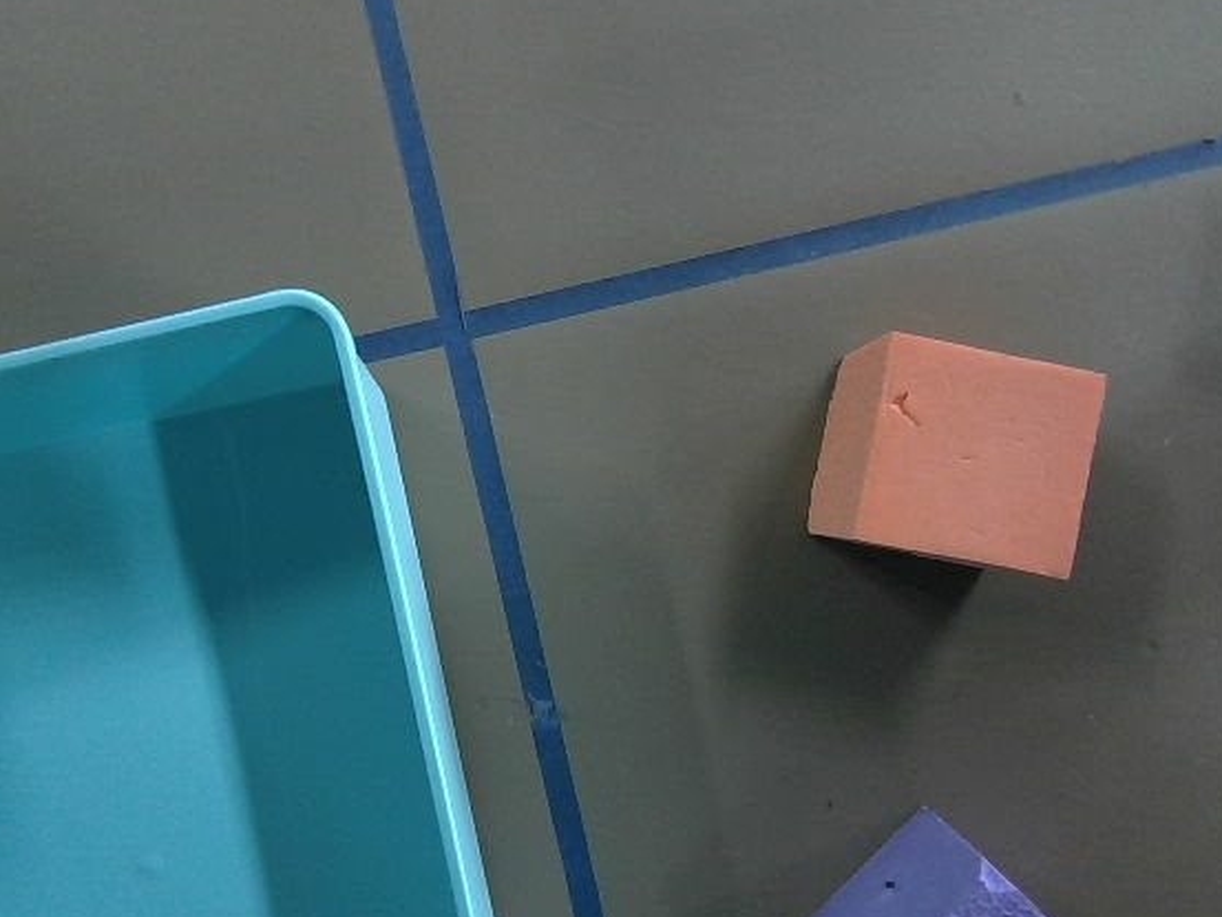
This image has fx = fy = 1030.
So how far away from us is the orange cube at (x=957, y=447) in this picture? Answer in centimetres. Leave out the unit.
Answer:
30
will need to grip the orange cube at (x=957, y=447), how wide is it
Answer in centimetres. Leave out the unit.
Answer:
8
